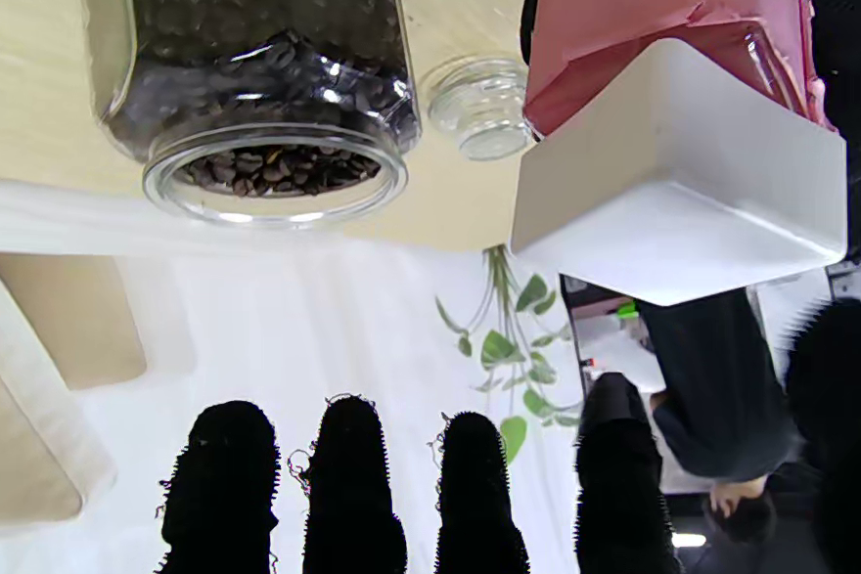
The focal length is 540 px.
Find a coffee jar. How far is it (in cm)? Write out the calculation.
Location: (253, 79)
Opposite edges: (94, 102), (415, 102)
Span in the image = 415 − 94 = 321 px
True span ≈ 10.8 cm
Distance = focal length × true span / span in the image = 540 × 10.8 / 321 = 18.2 cm
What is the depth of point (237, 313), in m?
0.569
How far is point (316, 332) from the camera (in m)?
0.655
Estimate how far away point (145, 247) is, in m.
0.508
